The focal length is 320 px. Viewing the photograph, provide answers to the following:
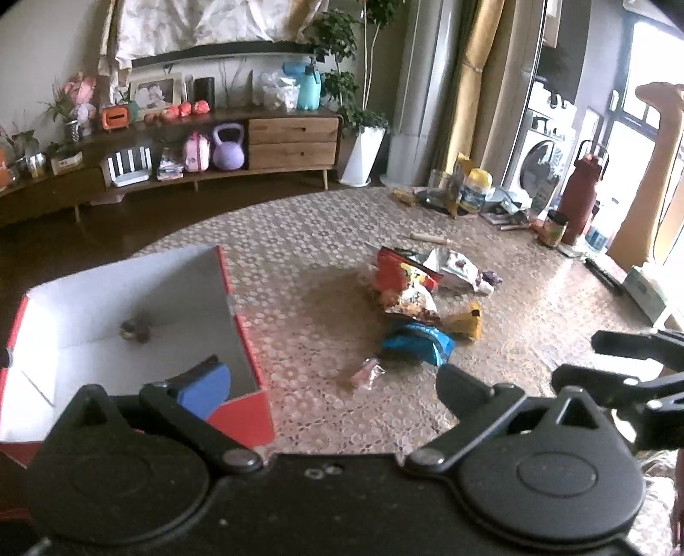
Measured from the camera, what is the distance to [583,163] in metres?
0.594

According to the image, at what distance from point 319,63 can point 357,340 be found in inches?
69.89

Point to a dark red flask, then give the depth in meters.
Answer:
(579, 201), 0.636 meters

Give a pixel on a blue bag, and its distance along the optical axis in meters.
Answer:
[420, 342], 0.370 meters

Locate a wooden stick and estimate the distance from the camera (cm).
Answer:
(429, 237), 60.9 cm

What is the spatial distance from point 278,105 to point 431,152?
37.74 inches

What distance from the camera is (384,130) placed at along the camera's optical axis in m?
1.735

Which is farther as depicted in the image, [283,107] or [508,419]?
[283,107]

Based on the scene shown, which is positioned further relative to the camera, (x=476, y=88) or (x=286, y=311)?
(x=476, y=88)

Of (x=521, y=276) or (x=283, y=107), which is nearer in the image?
(x=521, y=276)

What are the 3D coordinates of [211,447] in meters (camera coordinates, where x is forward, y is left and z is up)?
(0.063, 0.028, -0.035)

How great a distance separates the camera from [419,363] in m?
0.385

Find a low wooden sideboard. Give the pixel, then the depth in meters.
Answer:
[295, 141], 1.589 meters

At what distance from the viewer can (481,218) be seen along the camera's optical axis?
2.401ft

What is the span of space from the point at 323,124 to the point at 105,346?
158.9 centimetres

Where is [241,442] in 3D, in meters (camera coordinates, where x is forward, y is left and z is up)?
(0.262, 0.086, -0.139)

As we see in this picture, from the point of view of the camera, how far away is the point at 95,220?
56.27 inches

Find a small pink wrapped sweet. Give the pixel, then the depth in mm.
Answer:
(367, 372), 351 mm

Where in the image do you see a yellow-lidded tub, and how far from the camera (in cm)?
[474, 187], 69.1 cm

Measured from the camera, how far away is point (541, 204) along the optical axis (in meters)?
0.752

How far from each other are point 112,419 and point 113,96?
6.343ft

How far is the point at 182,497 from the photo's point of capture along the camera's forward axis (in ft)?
0.145

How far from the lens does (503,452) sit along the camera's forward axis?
5.7 centimetres
